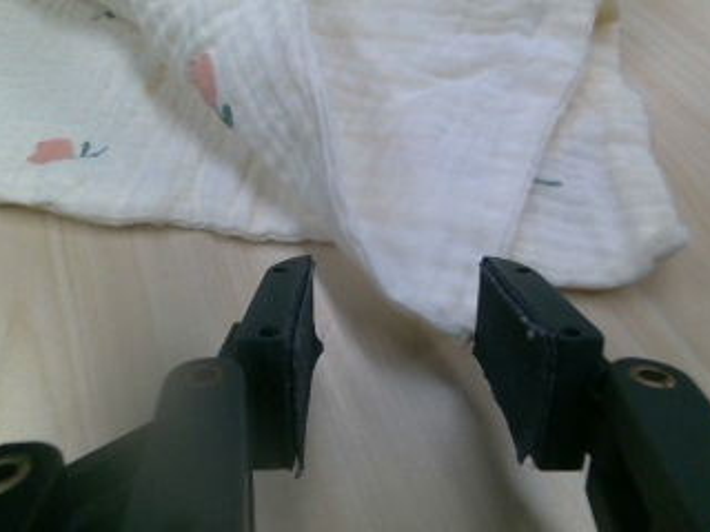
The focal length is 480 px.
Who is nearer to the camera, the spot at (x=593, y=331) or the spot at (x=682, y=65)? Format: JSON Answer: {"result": "spot at (x=593, y=331)"}
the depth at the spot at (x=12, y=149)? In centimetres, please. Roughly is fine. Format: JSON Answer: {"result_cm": 17}
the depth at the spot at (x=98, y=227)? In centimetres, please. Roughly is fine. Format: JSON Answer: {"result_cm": 15}
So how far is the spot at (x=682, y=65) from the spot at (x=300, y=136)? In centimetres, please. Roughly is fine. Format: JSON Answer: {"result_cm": 15}
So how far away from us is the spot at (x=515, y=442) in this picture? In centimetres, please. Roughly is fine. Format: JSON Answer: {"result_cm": 8}
